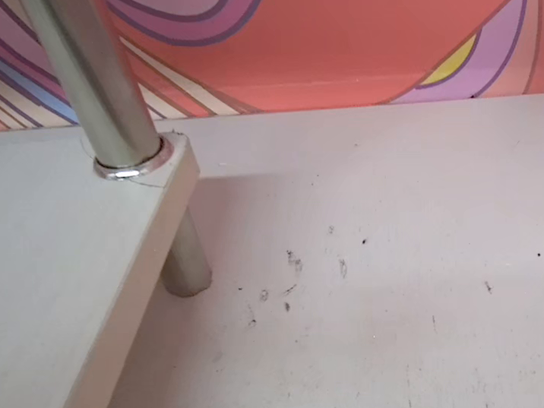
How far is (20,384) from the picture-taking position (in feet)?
0.513

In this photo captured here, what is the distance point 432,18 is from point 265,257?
219 mm

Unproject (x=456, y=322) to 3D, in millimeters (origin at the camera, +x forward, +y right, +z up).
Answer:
(214, 81, -49)

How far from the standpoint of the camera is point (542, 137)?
12.21 inches

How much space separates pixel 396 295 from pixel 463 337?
4.0cm

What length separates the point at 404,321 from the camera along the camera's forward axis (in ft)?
0.731

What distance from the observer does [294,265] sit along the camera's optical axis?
0.881 ft

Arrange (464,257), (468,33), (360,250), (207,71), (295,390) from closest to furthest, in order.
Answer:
(295,390) → (464,257) → (360,250) → (468,33) → (207,71)

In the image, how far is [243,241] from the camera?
11.59 inches

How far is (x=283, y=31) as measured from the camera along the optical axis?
0.411 metres

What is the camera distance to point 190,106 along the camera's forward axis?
0.459m

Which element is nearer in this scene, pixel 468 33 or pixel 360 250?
pixel 360 250

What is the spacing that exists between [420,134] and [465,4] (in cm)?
10.2

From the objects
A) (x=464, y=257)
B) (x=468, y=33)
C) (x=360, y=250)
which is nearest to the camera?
(x=464, y=257)

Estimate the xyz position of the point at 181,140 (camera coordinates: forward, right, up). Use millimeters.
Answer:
(246, -35, 23)

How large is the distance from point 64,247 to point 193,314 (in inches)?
2.87

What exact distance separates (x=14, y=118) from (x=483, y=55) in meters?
0.377

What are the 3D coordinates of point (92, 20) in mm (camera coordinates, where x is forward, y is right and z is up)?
(213, -57, 57)

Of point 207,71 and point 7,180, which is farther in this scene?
point 207,71

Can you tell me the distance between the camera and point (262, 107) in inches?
17.50

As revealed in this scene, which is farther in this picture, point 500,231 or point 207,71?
point 207,71

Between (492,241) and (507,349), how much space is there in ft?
0.223

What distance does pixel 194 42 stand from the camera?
43.2 centimetres
